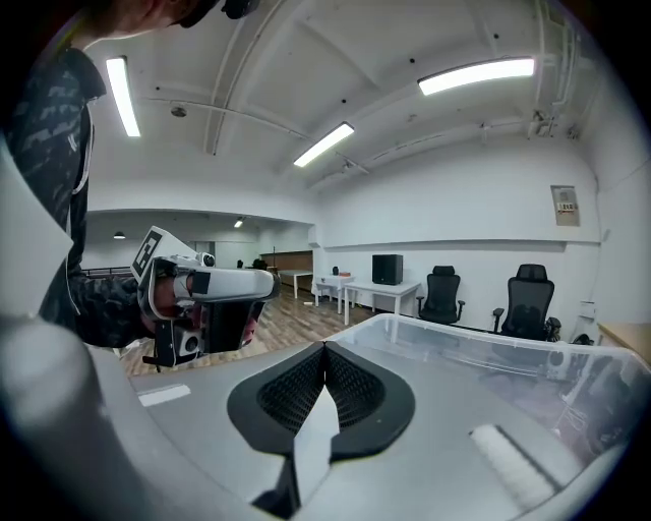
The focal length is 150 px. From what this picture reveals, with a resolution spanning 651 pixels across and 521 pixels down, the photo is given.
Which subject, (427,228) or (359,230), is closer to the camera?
(427,228)

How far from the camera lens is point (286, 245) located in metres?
5.79

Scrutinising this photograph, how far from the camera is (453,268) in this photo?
6.420ft

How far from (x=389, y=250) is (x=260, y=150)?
3.31 m

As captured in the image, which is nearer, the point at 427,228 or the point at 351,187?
the point at 427,228

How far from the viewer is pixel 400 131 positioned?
6.269ft

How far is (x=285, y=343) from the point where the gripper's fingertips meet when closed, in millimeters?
2272

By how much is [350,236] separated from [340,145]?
1934mm

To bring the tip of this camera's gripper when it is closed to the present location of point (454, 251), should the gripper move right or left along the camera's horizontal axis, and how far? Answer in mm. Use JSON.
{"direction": "right", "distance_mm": 2010}

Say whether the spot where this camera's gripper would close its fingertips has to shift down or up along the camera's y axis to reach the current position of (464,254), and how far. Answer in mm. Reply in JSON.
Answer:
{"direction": "up", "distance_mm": 210}

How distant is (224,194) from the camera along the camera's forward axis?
2591mm

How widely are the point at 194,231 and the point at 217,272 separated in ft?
19.44

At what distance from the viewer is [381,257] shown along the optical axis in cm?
243.4

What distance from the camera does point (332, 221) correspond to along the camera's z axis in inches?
154.53

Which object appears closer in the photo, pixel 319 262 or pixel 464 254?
pixel 464 254

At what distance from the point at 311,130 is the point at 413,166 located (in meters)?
1.91

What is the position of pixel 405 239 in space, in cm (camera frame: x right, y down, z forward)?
(142.3, -45.7, 255.1)

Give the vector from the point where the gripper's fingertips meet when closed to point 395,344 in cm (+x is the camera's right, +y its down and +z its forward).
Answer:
(18.6, 15.2, 24.5)

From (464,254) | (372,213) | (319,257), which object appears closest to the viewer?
(464,254)

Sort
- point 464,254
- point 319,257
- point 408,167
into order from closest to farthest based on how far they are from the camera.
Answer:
point 464,254, point 408,167, point 319,257

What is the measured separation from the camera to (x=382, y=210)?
2.83 m

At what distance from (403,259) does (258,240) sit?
16.443ft

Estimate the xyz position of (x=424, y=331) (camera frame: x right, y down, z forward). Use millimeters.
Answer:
(227, 152, 301)

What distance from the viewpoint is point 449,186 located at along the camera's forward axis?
1.88 m

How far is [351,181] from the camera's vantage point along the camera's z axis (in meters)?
3.34

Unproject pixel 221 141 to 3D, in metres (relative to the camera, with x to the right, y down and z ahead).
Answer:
(-1.907, -2.248, 2.021)

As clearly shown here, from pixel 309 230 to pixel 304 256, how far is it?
0.99 m
